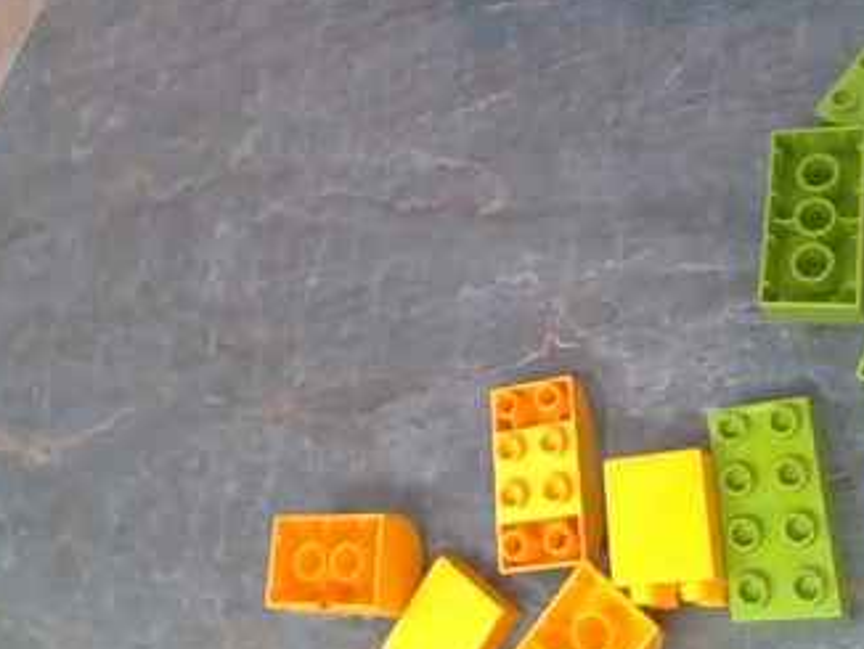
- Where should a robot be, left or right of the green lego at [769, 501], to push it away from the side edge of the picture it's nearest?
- Right
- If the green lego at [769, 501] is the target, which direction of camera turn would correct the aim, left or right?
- Right
